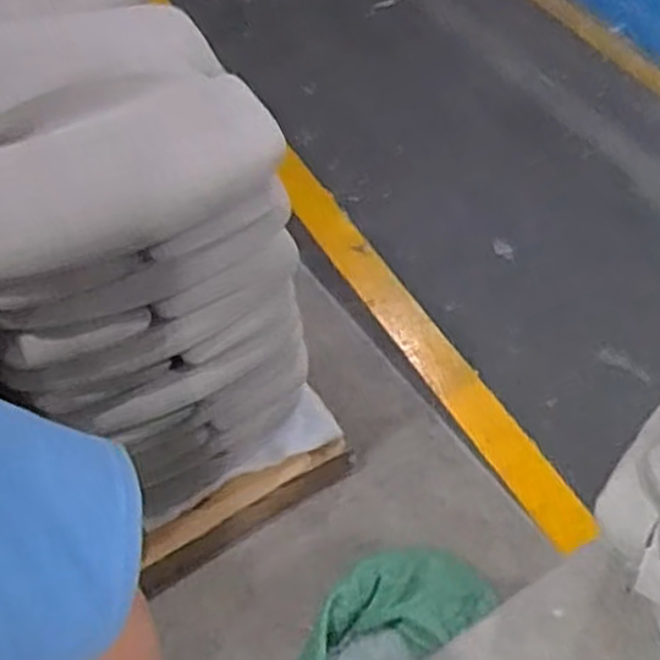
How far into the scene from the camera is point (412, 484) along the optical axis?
1656mm

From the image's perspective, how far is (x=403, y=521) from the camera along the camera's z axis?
1.609 meters

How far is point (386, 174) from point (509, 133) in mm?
396

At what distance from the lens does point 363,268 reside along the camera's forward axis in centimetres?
198.6

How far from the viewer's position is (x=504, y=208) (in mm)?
2144

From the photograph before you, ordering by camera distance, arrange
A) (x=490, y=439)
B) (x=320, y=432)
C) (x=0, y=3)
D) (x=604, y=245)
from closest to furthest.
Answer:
1. (x=0, y=3)
2. (x=320, y=432)
3. (x=490, y=439)
4. (x=604, y=245)

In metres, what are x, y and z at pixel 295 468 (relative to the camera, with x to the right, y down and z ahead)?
(-0.064, 0.254, 1.540)

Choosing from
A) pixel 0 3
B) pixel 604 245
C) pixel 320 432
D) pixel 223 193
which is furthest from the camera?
pixel 604 245

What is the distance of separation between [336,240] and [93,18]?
36.28 inches

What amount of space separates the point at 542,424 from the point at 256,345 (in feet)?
2.873

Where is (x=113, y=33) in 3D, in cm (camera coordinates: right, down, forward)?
(-29.8, -40.7, 111.2)

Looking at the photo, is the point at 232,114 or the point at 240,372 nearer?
the point at 232,114

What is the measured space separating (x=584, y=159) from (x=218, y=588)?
1.506m

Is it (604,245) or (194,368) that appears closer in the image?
(194,368)

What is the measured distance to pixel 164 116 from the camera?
1.037 metres

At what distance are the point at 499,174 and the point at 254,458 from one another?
3.766ft

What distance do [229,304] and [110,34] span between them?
40.4 centimetres

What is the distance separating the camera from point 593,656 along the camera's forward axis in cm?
70.9

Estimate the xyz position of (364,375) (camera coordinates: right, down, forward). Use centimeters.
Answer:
(7.7, 9.9, 181.3)

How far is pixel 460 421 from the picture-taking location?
1.771 meters

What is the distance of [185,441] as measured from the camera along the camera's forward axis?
1.316m

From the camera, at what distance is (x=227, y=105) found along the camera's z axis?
105.9 cm
